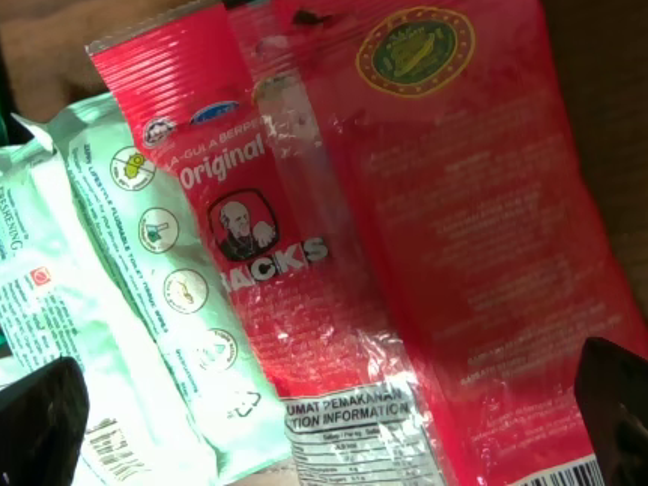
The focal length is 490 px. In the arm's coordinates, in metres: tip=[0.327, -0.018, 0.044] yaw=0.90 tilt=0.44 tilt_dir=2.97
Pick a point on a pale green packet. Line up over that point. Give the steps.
Pale green packet: pixel (68, 318)
Going straight down, the gripper lands at: (342, 349)
Gap right in the picture ≈ -0.085 m
Gap up in the picture ≈ 0.000 m
Picture right, in the arm's axes = (cos(yaw), sin(yaw)) = (cos(0.90), sin(0.90)) = (0.622, 0.783)
Picture up, in the arm's axes = (-sin(yaw), cos(yaw)) = (-0.783, 0.622)
Move = gap right · picture right + gap up · picture up = -0.085 · (0.622, 0.783) + 0.000 · (-0.783, 0.622) = (-0.053, -0.067) m
Target = tip + move = (0.327, -0.018) + (-0.053, -0.067) = (0.274, -0.085) m
Distance to move = √((-0.053)² + (-0.067)²) = 0.085 m
Lined up before the move (within 0.02 m)? 0.085 ≥ 0.02, so no
